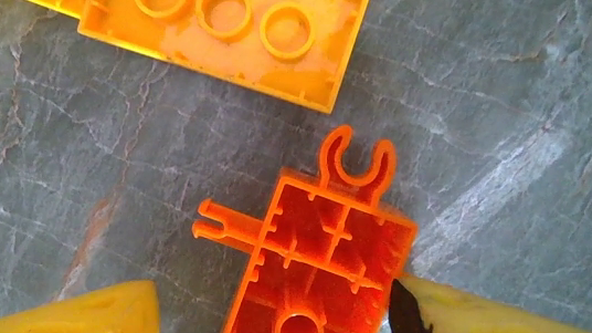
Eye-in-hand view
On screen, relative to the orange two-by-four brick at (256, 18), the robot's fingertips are lower.
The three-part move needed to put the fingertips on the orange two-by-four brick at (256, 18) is 0.3 centimeters to the left, 5.3 centimeters up and 3.8 centimeters forward.
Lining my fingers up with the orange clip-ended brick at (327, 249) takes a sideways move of 1.3 centimeters to the right.
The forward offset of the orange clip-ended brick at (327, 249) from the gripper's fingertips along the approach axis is 0.6 centimeters.
